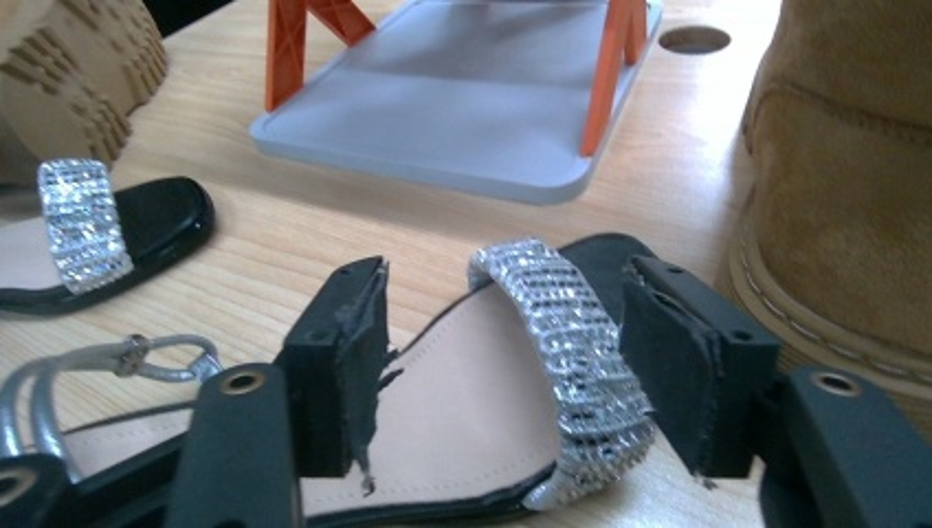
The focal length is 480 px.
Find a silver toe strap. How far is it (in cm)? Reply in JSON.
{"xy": [603, 405], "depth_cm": 13.0}
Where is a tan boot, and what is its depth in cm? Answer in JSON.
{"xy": [829, 258], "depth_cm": 12.5}
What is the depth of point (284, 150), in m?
0.32
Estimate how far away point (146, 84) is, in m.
0.43
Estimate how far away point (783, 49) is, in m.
0.13
